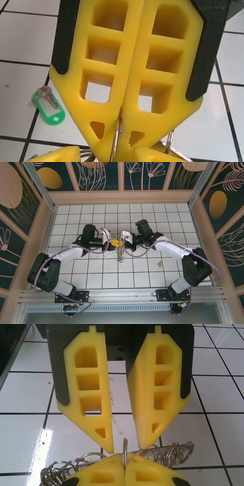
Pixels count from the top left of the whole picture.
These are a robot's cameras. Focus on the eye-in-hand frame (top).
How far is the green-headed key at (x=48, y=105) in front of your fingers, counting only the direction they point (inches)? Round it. 7 inches.
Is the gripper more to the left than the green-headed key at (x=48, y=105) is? No.
